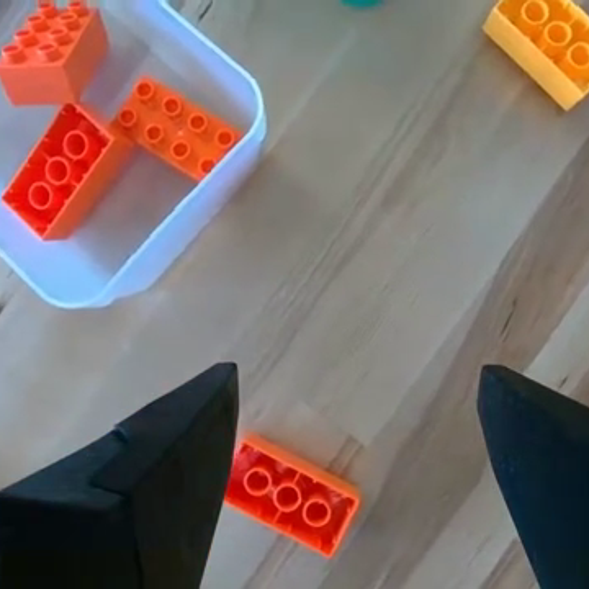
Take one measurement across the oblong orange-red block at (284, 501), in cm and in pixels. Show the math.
True size ≈ 3.6 cm
Opposite edges: (271, 527), (306, 460)
Apparent size = √((306 - 271)² + (527 - 460)²) = 76 px
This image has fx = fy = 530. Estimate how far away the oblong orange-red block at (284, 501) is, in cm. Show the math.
Distance from the camera = focal length · true size / apparent size = 530 · 3.6 / 76 = 25.1 cm
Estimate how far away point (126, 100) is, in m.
0.267
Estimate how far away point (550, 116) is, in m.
0.283
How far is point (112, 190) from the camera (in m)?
0.286
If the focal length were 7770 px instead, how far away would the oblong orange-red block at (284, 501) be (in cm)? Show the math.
Distance from the camera = focal length · true size / apparent size = 7770 · 3.6 / 76 = 368.1 cm
